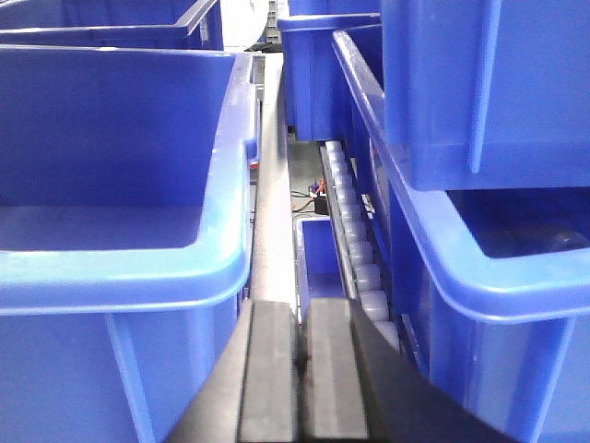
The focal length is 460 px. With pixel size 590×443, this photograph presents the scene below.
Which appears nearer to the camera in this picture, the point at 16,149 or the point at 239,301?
the point at 239,301

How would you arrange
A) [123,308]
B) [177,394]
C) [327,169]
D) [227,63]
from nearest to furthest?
[123,308] < [177,394] < [227,63] < [327,169]

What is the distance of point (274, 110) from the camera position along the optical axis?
0.691 metres

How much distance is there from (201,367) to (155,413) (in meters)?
0.038

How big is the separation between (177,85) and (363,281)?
0.266m

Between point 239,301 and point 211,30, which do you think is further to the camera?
point 211,30

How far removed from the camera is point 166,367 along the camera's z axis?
19.4cm

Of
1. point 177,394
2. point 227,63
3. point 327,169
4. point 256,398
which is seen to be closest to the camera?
point 256,398

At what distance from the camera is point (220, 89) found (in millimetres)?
460

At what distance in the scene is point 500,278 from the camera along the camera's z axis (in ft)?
0.560

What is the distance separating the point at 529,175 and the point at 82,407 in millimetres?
235

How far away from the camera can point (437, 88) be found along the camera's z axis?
203mm

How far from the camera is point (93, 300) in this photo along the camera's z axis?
16.0cm

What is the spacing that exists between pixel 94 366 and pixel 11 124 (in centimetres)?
37.3

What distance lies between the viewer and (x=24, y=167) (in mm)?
487

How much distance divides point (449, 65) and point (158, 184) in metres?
0.378

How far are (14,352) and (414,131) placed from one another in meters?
0.197

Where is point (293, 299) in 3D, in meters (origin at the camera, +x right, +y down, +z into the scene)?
(0.000, 0.075, 0.364)

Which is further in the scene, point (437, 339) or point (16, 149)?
point (16, 149)

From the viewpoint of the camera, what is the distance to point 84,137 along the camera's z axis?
47.5 centimetres

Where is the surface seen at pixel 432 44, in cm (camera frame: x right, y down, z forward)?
(5.9, -6.8, 19.4)

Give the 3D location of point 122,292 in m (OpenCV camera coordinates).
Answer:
(-0.060, 0.030, 0.160)

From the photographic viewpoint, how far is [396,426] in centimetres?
6.6
